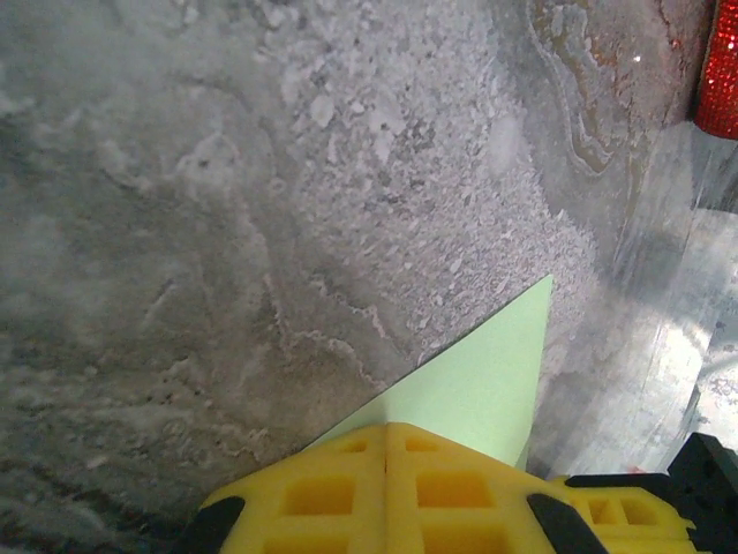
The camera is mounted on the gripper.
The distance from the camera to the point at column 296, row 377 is 2.8 inches.
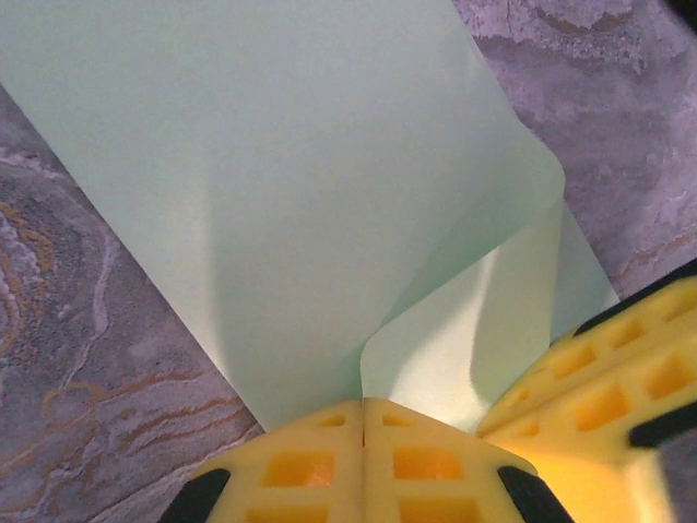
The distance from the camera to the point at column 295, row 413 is 3.6 inches.
